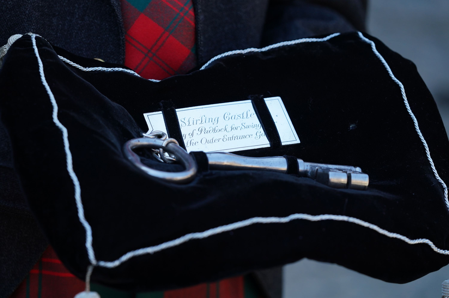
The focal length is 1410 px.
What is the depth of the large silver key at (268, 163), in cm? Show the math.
Edge pixels: (124, 153), (366, 189)
Real size ≈ 22.0 cm
Apparent size = √((366 − 124)² + (189 − 153)²) = 245 px
Distance from the camera = focal length × real size ÷ apparent size = 1410 × 22.0 ÷ 245 = 126.6 cm
